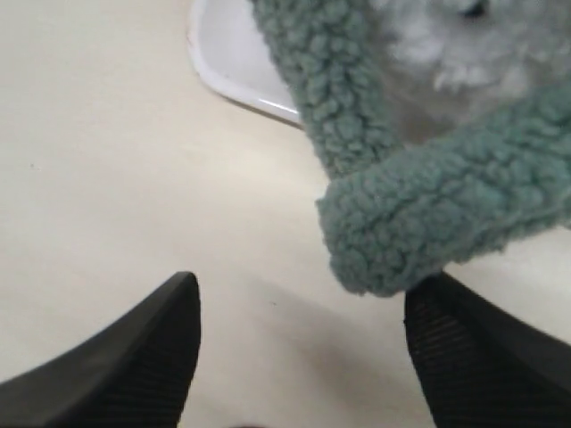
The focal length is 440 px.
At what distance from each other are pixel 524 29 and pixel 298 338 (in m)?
0.140

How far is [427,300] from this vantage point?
4.00 inches

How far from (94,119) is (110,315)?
0.102m

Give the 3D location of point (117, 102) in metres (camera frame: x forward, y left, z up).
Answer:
(0.233, 0.088, 0.050)

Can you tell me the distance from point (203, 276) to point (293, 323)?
1.87 inches

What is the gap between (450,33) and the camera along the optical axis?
0.100m

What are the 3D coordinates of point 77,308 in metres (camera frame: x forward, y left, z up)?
(0.223, 0.104, -0.057)

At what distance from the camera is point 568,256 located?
15.7 centimetres

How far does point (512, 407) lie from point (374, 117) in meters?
0.068

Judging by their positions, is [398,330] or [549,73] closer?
[549,73]

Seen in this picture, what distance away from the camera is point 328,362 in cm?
18.0

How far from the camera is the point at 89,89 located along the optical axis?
240 millimetres

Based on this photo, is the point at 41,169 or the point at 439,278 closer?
the point at 439,278

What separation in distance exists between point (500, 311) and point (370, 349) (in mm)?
94

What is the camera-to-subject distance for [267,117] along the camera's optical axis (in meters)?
0.204

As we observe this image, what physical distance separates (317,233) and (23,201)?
16.8 cm

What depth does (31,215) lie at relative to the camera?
24.2 cm

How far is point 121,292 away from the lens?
0.709 feet

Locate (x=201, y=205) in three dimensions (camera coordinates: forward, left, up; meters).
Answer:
(0.209, 0.040, -0.004)

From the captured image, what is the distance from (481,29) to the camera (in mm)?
96

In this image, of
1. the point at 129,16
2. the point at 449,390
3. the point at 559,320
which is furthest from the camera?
the point at 129,16

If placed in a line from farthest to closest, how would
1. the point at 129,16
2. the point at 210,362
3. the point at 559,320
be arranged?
1. the point at 129,16
2. the point at 210,362
3. the point at 559,320

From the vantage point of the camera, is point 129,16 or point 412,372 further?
point 129,16
